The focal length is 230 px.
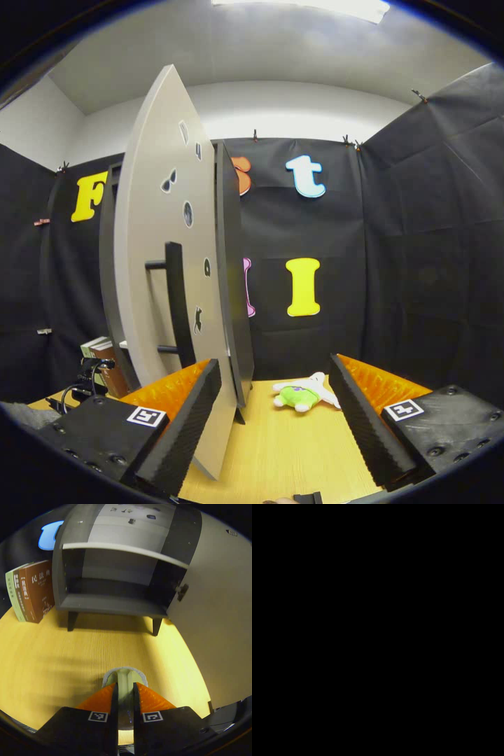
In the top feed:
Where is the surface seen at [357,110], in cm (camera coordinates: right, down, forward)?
(65.1, -104.3, 104.2)

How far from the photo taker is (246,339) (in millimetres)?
620

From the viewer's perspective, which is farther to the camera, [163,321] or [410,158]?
[410,158]

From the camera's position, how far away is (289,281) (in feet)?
3.052

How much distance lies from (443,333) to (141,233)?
0.847 m

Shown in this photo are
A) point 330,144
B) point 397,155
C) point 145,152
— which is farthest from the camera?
point 330,144

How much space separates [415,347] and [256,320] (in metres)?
0.671

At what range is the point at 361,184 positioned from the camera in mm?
974

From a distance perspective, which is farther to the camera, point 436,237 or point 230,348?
point 436,237

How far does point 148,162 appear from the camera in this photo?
0.182 metres

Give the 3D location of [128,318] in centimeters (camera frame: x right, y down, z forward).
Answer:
(-9.4, 5.6, 14.5)

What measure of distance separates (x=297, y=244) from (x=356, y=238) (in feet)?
0.925

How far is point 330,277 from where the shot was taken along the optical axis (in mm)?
934

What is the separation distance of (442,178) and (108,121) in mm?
1846

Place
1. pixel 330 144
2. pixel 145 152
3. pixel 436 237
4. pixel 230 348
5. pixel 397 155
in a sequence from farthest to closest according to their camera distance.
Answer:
pixel 330 144 → pixel 397 155 → pixel 436 237 → pixel 230 348 → pixel 145 152

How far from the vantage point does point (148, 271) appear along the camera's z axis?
7.17 inches

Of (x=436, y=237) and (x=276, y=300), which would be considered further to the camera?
(x=276, y=300)

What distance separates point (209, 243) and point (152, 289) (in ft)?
0.797

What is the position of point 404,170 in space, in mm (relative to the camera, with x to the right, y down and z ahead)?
(596, -380, 683)

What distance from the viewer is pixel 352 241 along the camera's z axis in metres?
0.947

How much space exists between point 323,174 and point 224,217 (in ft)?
2.353

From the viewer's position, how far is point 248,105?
3.454 feet

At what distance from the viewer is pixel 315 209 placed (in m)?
0.959
